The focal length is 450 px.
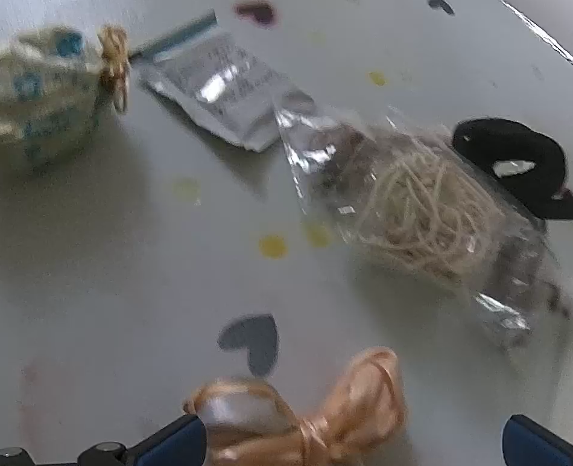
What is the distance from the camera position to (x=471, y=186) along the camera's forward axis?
0.224 meters

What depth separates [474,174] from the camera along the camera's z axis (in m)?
0.228

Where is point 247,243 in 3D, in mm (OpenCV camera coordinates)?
(-20, 5, 228)

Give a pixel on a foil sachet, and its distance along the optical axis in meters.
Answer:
(223,86), 0.261 meters

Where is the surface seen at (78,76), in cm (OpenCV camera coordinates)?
(-9.8, -7.5, 18.5)

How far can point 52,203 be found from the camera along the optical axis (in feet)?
0.680

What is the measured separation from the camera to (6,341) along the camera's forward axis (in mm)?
175

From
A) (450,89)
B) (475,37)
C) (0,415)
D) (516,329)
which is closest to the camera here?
(0,415)

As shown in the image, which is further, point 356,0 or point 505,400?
point 356,0

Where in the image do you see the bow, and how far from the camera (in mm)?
[306, 436], 167 mm

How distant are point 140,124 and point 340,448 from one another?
0.196 meters

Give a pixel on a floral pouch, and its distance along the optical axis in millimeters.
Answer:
(33, 101), 175 millimeters

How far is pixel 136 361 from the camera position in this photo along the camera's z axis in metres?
0.189

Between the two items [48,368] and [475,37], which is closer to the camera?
[48,368]

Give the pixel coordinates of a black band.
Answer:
(517, 156)

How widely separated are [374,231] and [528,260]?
0.092m

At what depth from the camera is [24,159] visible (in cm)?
18.6

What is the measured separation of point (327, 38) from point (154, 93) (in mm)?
137

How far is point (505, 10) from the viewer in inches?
17.32

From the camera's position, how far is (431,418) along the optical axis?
216 mm

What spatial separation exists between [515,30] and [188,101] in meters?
0.385
